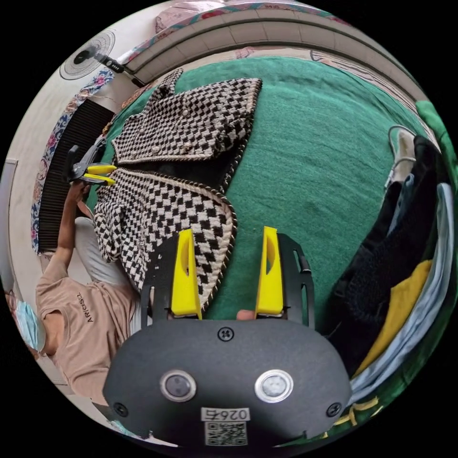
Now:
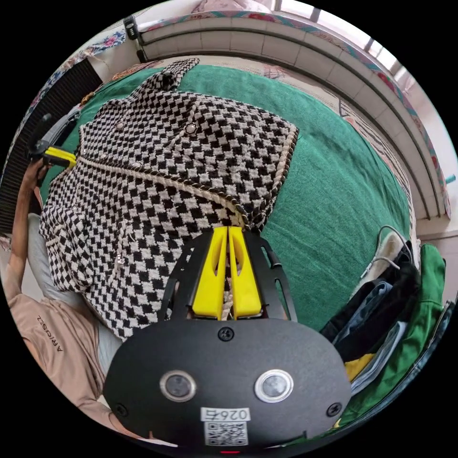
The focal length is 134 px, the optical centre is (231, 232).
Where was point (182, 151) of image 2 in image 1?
[182, 128]
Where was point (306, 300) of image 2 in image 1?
[313, 210]
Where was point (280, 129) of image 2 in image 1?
[244, 84]
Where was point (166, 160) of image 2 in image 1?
[173, 136]
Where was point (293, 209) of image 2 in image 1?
[270, 129]
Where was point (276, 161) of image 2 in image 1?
[245, 104]
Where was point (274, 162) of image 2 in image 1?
[243, 105]
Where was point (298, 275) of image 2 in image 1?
[292, 181]
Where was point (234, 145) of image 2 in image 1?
[212, 107]
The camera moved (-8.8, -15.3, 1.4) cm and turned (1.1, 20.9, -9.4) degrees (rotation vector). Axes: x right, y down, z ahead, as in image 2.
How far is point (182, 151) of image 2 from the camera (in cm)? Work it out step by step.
Match in image 1: (182, 128)
Lens distortion: too large to triangulate
Depth ≈ 22.9 cm
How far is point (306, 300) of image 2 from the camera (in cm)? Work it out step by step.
Match in image 1: (313, 210)
Lens distortion: too large to triangulate
Depth ≈ 22.4 cm
